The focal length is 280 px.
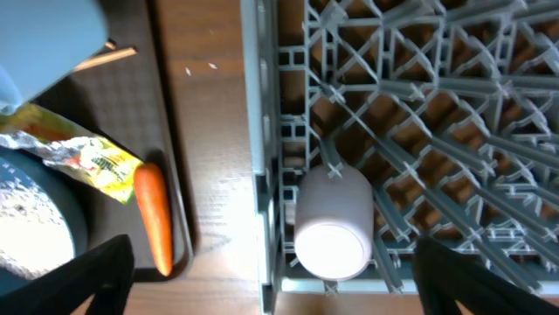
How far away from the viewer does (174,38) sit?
27.3 centimetres

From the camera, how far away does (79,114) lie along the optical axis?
29.9cm

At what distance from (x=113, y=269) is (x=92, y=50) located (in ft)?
0.751

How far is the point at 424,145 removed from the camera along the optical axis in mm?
274

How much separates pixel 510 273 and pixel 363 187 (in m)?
0.149

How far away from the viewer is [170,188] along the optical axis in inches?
12.37

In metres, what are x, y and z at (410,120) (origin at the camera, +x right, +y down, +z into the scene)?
(0.123, -0.033, 0.262)

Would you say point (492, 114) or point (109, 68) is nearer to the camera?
point (492, 114)

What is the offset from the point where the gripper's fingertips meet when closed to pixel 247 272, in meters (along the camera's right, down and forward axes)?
(-0.036, 0.108, 0.252)

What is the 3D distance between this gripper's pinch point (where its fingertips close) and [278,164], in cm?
17.9

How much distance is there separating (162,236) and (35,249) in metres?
0.175

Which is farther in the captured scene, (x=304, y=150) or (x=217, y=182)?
(x=217, y=182)

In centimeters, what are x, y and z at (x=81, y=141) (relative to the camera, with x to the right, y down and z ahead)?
(-19.9, -1.5, 28.6)

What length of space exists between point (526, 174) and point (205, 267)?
35.7cm

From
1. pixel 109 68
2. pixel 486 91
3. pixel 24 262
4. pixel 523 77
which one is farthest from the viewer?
pixel 24 262

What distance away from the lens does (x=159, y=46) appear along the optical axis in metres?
0.276

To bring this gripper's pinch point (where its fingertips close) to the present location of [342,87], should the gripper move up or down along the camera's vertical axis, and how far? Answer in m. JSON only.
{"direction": "up", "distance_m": 0.097}

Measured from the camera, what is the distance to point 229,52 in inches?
10.78

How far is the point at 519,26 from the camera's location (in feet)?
0.767

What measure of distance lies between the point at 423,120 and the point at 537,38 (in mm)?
106

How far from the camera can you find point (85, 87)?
11.41 inches

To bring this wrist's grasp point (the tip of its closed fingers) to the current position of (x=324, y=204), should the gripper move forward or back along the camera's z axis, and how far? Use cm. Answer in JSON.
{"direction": "forward", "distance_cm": 12.0}

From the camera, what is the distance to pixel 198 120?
0.295 m

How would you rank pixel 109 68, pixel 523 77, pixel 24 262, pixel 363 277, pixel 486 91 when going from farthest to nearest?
1. pixel 24 262
2. pixel 363 277
3. pixel 109 68
4. pixel 523 77
5. pixel 486 91

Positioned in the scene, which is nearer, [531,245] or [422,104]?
[422,104]

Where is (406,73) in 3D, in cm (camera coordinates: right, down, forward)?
(11.8, -7.5, 25.7)

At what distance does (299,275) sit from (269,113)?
0.677 ft
